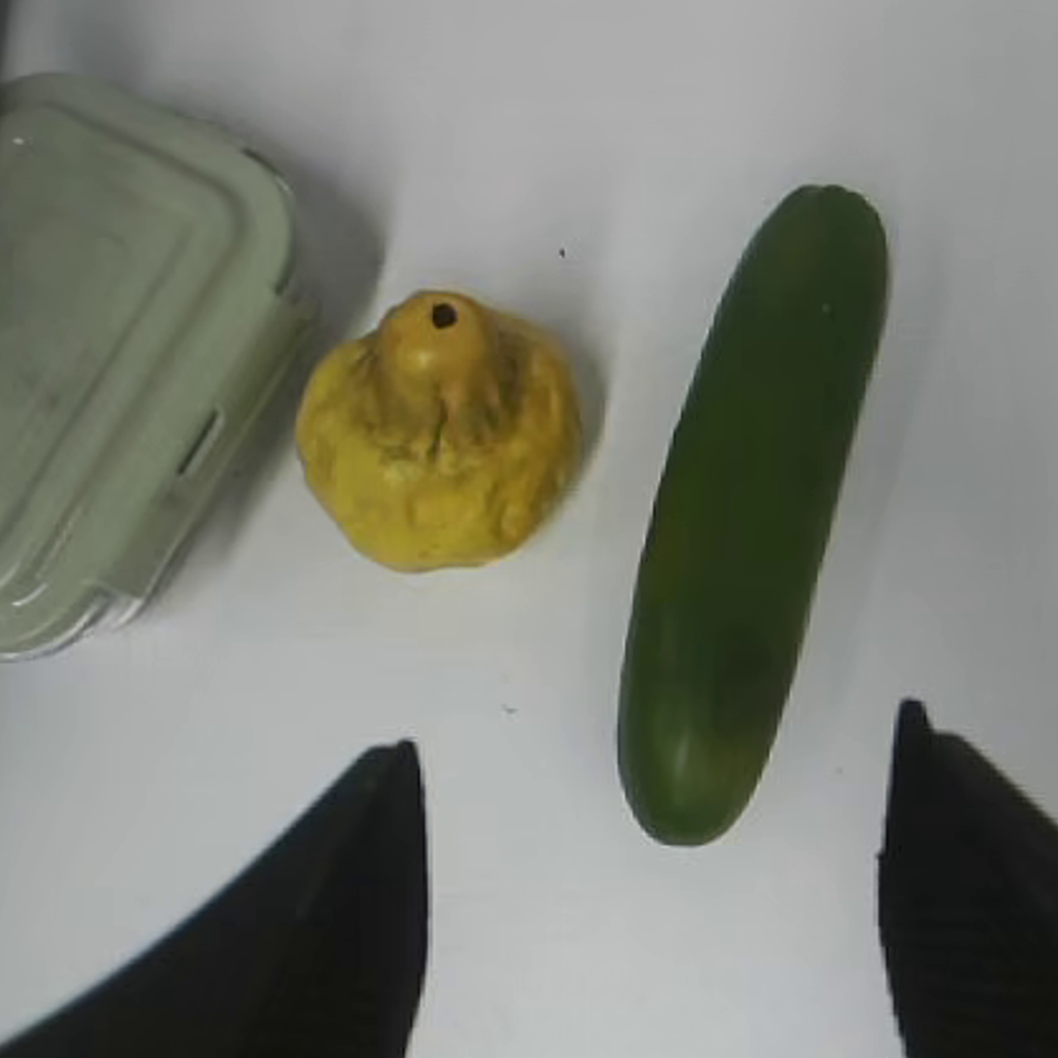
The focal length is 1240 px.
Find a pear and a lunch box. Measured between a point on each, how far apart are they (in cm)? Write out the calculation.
Pear: pixel (439, 434), depth ≈ 29.0 cm
Lunch box: pixel (56, 350), depth ≈ 30.7 cm
Difference across the image ≈ 9.9 cm
Depth difference = 30.7 − 29.0 = 1.7 cm
Distance = √(difference across the image² + depth difference²) = √(9.9² + 1.7²) = 10.0 cm
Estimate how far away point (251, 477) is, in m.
0.362
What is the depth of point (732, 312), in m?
0.319
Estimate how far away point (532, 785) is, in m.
0.338
